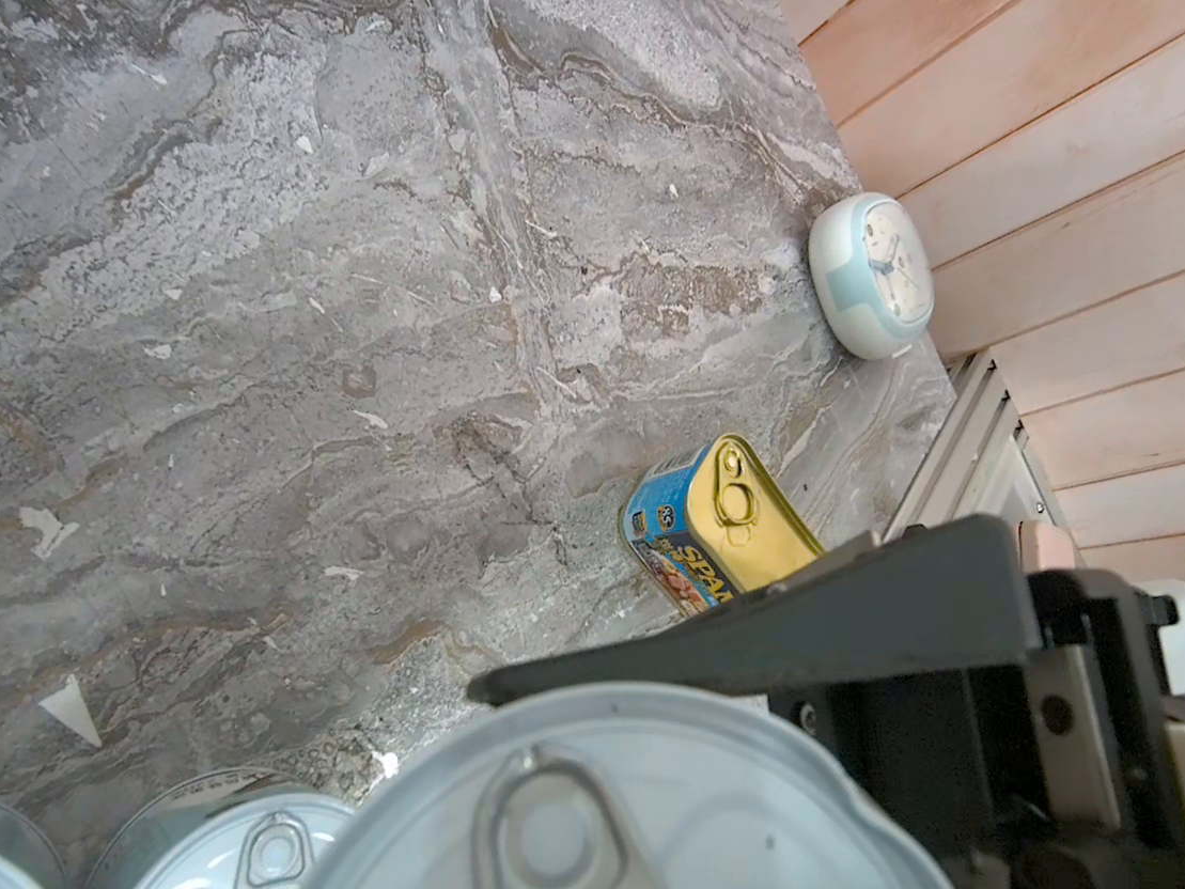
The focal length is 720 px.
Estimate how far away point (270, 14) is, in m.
0.269
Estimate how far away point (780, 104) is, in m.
0.478
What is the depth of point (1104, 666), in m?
0.114
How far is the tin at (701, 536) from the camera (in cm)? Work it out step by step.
Real size ≈ 7.0 cm
Opposite edges: (650, 573), (775, 484)
Apparent size = sqrt((775 - 650)^2 + (573 - 484)^2) = 153 px
Distance from the camera = focal length * real size / apparent size = 720 * 7.0 / 153 = 32.9 cm
